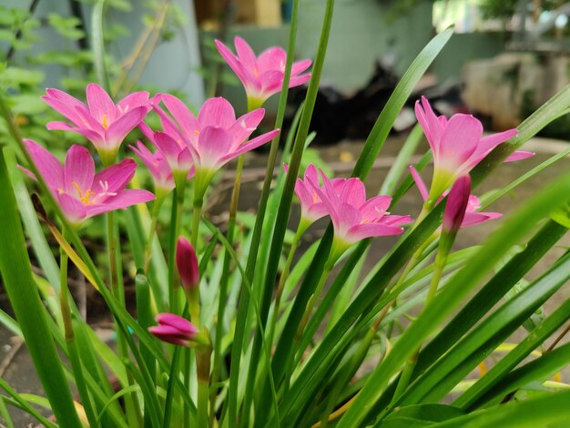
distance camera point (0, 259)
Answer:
284 mm.
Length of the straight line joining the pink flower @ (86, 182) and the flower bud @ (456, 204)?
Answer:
167 mm.
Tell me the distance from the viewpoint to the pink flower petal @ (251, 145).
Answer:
323 mm.
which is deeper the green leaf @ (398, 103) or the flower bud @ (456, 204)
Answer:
The green leaf.
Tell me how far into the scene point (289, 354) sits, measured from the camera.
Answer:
386 mm.
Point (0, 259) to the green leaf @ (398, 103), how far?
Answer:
214 mm.
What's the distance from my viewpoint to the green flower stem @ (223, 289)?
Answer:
398 mm.
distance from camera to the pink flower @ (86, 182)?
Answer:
336 mm.
